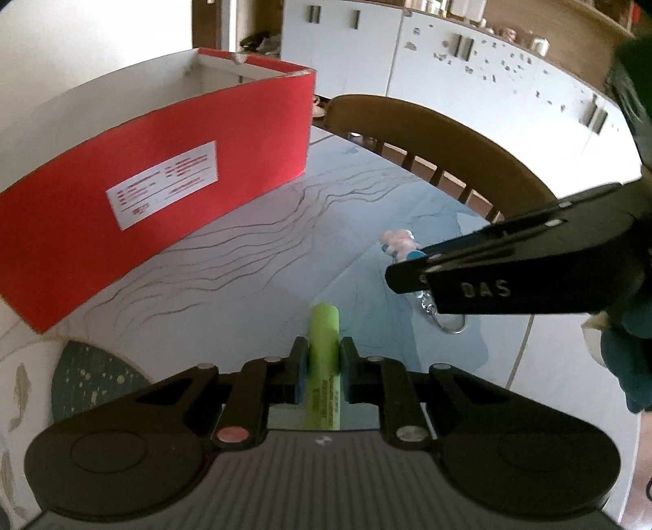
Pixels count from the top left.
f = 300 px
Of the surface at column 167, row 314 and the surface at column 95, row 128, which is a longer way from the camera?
The surface at column 95, row 128.
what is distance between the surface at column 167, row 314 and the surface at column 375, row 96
42.5 cm.
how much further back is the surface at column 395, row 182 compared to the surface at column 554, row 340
10.8 cm.
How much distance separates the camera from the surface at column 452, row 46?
123.6 cm.
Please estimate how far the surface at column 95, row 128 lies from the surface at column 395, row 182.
35.0 cm.
